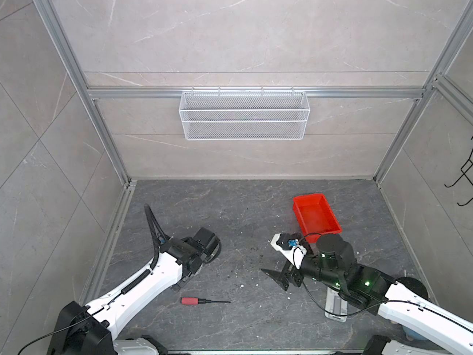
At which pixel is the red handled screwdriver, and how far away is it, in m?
(185, 300), 0.858 m
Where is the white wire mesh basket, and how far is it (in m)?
(276, 116), 0.912 m
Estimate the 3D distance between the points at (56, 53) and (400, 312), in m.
1.13
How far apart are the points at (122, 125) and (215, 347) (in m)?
0.88
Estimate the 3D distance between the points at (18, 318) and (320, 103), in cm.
113.6
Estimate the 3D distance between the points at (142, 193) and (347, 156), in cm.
92.7
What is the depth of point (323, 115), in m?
1.03
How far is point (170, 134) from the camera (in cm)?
108.9
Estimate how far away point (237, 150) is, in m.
1.16
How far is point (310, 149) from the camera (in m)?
1.15
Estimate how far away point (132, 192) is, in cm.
119.9
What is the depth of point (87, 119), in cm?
98.4
